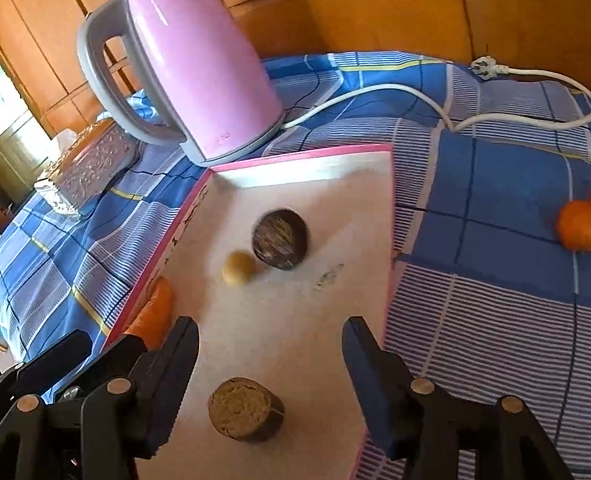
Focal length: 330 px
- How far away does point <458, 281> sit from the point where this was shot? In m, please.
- The depth is 0.194 metres.
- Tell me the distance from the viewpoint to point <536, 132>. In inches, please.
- Depth: 9.6 inches.
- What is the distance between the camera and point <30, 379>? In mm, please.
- About 114 millimetres.
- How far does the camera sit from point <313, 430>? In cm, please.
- Point <313, 430> sits about 15.4 centimetres away.
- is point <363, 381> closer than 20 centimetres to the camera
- Yep.
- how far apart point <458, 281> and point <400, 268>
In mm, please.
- Roughly 42 millimetres.
